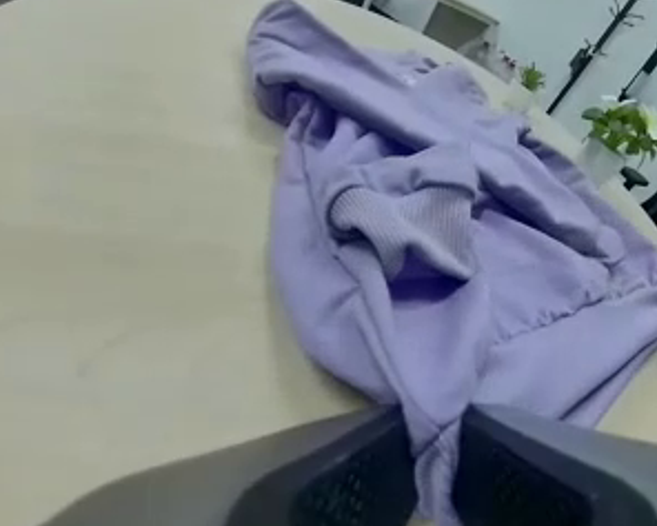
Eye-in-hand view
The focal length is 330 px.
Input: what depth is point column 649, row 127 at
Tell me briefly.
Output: It's about 27.9cm away.
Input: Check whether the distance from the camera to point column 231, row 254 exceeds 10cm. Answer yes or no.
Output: yes
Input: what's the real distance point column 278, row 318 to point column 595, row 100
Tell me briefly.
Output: My estimate is 320.0cm.
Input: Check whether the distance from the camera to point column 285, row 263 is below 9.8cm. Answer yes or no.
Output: no
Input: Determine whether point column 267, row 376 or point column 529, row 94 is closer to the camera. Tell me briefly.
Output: Point column 267, row 376 is closer to the camera.
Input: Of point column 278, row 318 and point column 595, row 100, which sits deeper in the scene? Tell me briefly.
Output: Point column 595, row 100 lies farther out.
